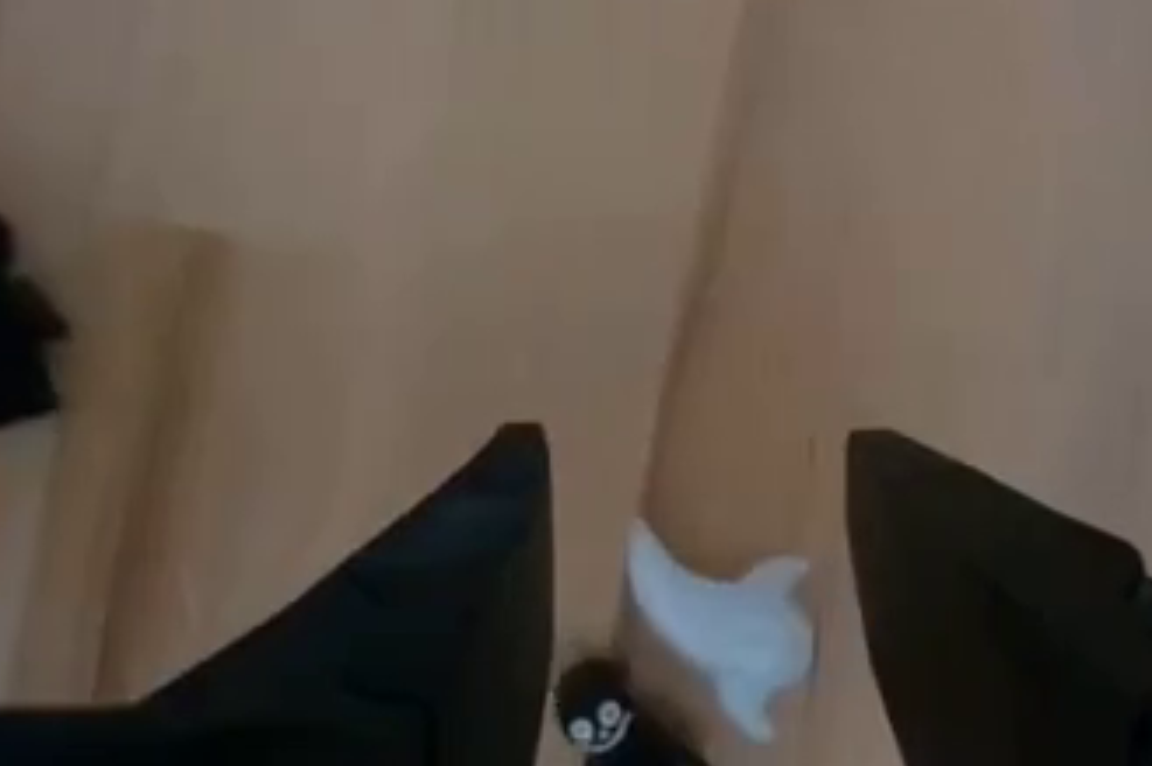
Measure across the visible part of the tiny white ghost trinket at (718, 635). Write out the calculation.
True size ≈ 2.8 cm
Edge pixels: (638, 617), (815, 657)
Size in pixels = sqrt((815 - 638)^2 + (657 - 617)^2) = 181 px
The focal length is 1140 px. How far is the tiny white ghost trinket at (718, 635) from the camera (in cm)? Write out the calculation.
Depth = focal length * true size / size in pixels = 1140 * 2.8 / 181 = 17.6 cm
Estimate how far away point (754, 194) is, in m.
0.176
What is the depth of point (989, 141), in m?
0.175
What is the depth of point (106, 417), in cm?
17.8
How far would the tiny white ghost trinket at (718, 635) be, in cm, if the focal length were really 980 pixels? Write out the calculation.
Depth = focal length * true size / size in pixels = 980 * 2.8 / 181 = 15.2 cm
